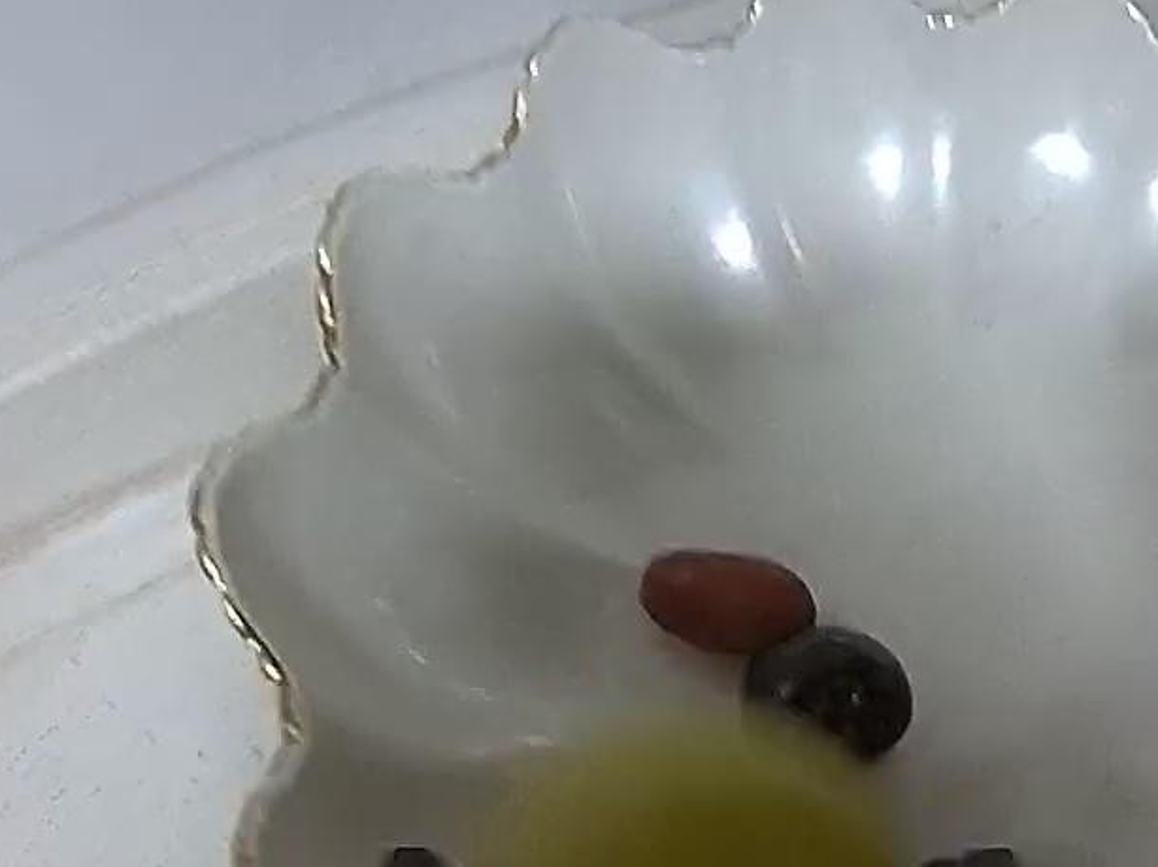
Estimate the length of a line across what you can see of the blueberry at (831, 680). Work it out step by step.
True size ≈ 2.8 cm
Opposite edges: (766, 648), (909, 719)
Size in the image = √((909 − 766)² + (719 − 648)²) = 160 px
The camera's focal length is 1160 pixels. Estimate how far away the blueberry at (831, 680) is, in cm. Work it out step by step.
Distance = focal length × true size / size in the image = 1160 × 2.8 / 160 = 20.3 cm
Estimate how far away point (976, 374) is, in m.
0.26
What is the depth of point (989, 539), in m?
0.23
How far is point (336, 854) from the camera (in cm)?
14.8
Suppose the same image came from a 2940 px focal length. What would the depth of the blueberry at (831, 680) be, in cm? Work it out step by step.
Distance = focal length × true size / size in the image = 2940 × 2.8 / 160 = 51.5 cm
